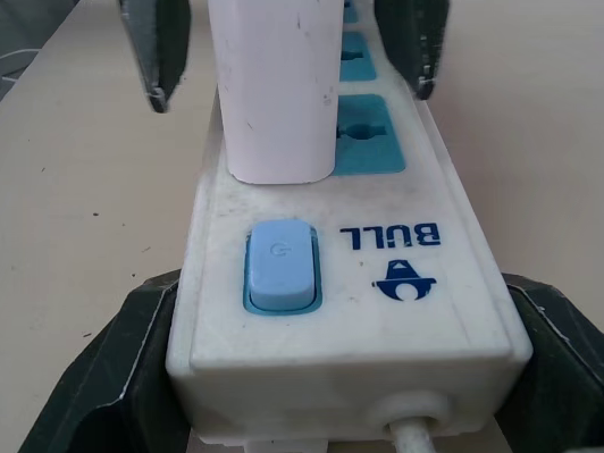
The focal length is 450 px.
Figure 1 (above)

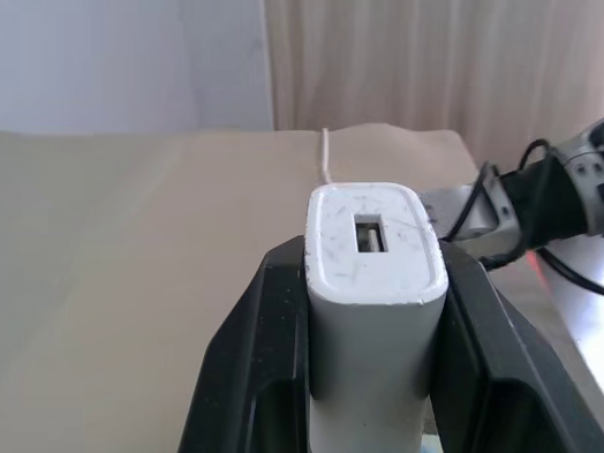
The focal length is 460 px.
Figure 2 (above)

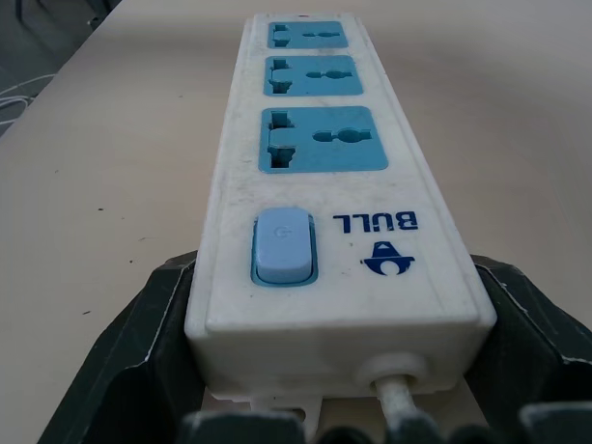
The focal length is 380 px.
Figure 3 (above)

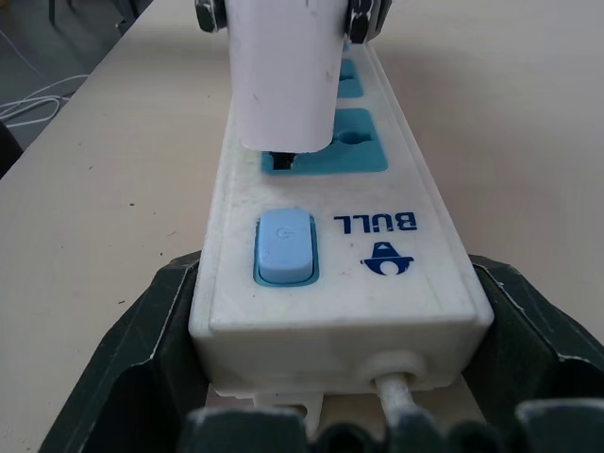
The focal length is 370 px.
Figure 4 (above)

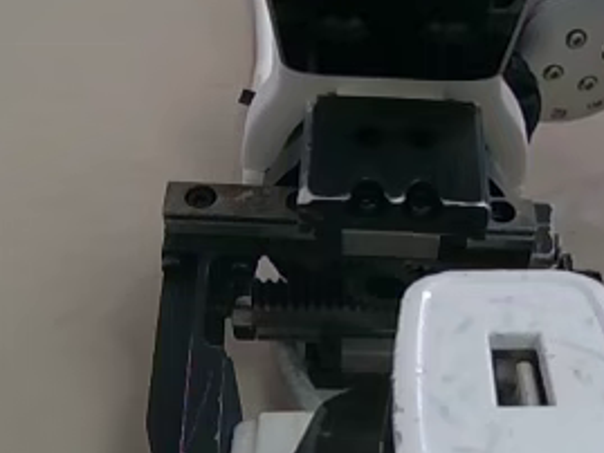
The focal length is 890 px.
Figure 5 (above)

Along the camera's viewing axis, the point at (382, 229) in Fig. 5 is 166 mm out.
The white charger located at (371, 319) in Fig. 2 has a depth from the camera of 68 mm.
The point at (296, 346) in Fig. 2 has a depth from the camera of 62 mm.
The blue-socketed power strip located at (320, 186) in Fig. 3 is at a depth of 88 mm.
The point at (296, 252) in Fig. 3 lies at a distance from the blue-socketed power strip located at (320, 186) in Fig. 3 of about 23 mm.
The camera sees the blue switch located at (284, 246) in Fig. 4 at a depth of 73 mm.
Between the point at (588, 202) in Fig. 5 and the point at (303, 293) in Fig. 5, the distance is 130 mm.
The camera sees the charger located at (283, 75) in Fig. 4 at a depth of 74 mm.
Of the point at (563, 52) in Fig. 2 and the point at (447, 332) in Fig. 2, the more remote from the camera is the point at (563, 52) in Fig. 2.
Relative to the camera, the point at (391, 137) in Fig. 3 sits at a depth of 102 mm.
